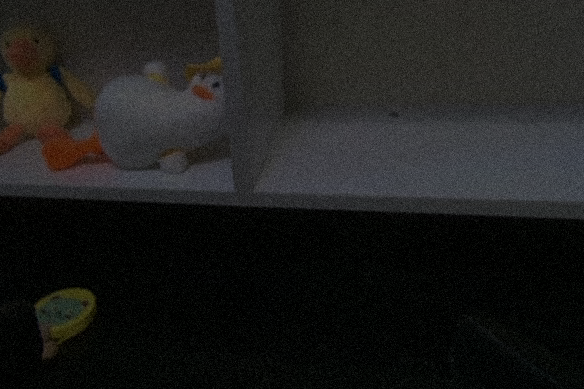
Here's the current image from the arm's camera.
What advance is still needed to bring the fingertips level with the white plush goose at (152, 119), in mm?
238 millimeters

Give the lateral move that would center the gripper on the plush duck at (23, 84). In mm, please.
left: 231 millimeters

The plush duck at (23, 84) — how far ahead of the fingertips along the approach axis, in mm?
349 millimeters

